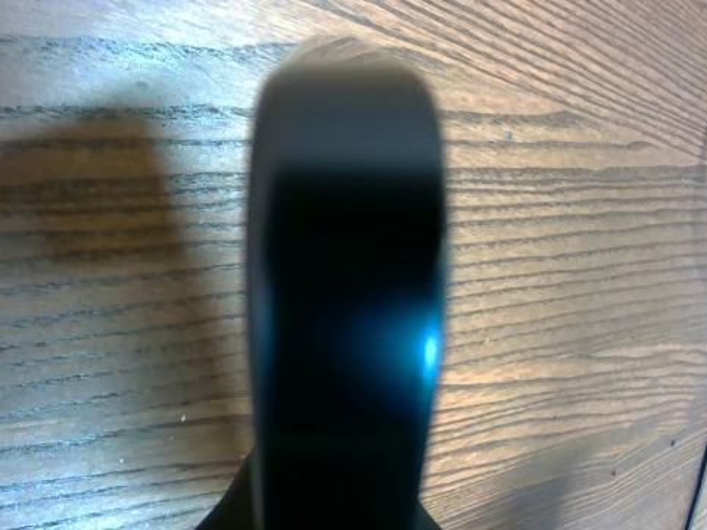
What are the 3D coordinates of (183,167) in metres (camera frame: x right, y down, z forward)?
(-0.046, -0.026, 0.127)

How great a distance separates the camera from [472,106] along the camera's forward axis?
0.609 ft

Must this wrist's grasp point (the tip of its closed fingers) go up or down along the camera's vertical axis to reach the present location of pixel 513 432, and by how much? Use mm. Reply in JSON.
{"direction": "down", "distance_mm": 50}

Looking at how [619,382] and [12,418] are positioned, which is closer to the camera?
[12,418]

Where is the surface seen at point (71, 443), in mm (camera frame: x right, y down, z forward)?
(-75, 47, 122)

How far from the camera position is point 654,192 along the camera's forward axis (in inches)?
11.17

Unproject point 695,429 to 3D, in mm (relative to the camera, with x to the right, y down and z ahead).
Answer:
(274, 132, 395)

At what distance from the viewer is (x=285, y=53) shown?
13.8 centimetres

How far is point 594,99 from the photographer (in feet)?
0.761

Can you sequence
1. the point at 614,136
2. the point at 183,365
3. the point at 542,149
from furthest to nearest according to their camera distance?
the point at 614,136 → the point at 542,149 → the point at 183,365

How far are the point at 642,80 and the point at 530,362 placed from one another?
158 millimetres

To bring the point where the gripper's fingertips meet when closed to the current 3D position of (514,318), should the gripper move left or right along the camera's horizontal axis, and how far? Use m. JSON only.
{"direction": "right", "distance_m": 0.080}

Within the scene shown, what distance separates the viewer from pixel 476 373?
8.53 inches

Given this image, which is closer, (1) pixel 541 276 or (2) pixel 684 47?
(1) pixel 541 276

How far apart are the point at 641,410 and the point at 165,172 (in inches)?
13.35

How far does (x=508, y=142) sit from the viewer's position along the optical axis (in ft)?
0.662

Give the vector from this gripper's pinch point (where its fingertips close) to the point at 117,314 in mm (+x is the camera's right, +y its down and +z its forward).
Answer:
(-57, -21, 28)

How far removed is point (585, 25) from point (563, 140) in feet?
0.168

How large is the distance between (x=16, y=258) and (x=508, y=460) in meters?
0.231

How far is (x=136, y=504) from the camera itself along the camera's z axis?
13.5 centimetres

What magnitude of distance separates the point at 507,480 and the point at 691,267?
0.205 meters

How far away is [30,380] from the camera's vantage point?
0.373 ft

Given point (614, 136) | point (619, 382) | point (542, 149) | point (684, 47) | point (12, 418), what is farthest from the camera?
point (619, 382)

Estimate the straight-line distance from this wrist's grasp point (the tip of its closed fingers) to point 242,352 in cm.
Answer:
5.9

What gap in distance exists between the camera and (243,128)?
0.442 ft

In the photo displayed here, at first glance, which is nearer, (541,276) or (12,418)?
(12,418)

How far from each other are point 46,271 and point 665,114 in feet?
1.014
